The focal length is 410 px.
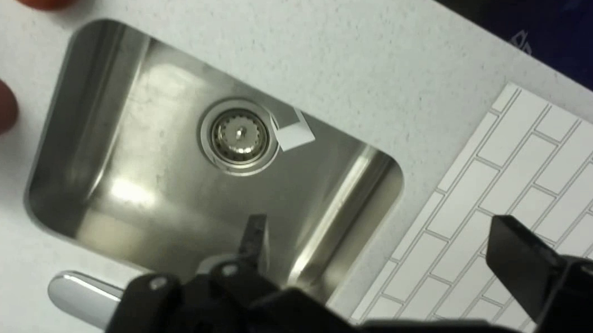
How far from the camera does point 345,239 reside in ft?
1.932

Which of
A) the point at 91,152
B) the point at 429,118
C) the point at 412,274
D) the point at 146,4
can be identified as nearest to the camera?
the point at 146,4

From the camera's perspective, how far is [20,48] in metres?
0.410

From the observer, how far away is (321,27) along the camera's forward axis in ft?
1.327

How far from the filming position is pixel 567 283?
0.105 metres

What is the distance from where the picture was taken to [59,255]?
0.488 metres

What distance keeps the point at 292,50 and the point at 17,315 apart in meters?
0.479

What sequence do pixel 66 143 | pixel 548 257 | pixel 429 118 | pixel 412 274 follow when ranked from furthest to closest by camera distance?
pixel 66 143
pixel 412 274
pixel 429 118
pixel 548 257

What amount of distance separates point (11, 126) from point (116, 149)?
0.166 m

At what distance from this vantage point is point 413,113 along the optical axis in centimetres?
42.8

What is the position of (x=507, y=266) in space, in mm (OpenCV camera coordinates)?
(75, 35, 145)

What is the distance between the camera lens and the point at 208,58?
1.354 feet

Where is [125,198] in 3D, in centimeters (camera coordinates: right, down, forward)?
(-25.6, 4.8, 61.5)

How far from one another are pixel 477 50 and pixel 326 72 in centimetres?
14.9

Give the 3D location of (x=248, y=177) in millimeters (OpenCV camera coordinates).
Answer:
(-72, 17, 620)

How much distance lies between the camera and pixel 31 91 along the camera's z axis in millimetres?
423

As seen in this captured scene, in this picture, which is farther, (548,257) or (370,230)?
(370,230)

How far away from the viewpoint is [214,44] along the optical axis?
40.9 cm

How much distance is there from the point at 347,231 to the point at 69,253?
1.182 feet

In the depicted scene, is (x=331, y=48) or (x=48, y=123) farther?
(x=48, y=123)

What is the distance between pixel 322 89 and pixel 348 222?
239 mm

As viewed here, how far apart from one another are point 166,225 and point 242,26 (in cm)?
35.1

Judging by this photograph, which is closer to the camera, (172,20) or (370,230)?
(172,20)
